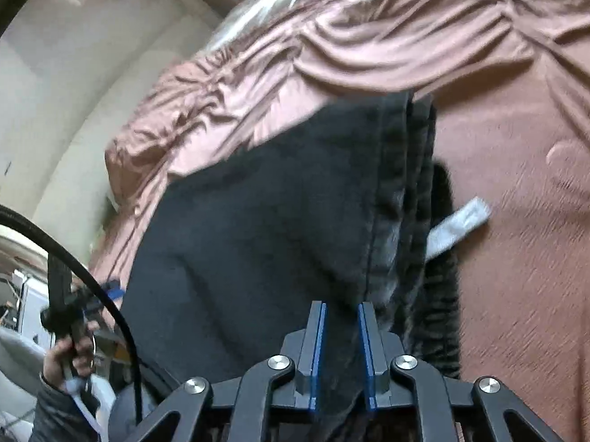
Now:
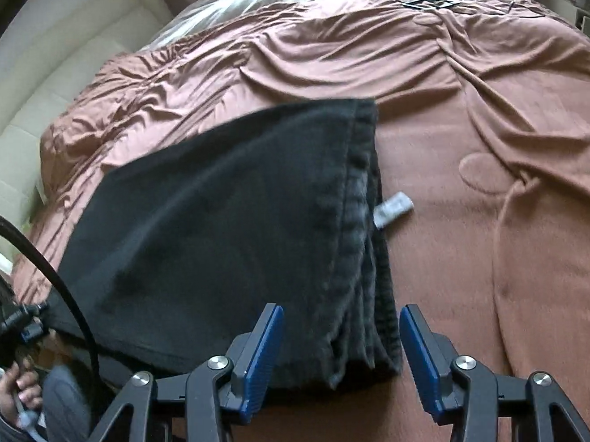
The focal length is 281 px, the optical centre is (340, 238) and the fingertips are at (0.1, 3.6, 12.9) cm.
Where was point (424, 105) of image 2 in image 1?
[496, 82]
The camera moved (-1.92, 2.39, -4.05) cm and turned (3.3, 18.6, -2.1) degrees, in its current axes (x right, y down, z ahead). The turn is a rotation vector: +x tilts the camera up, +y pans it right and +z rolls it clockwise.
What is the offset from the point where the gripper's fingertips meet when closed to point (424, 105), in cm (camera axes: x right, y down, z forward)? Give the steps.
In image 1: (496, 82)
Lens distortion: too large to triangulate
Estimated depth ≈ 27.2 cm
Right of the camera ≈ 9.2 cm
Down from the camera ≈ -14.5 cm
From the fingertips = (right, down, depth) - fingertips = (9.2, -14.5, 27.2) - (0.1, 3.6, 12.9) = (9.1, -18.1, 14.3) cm
Between the fingers? no
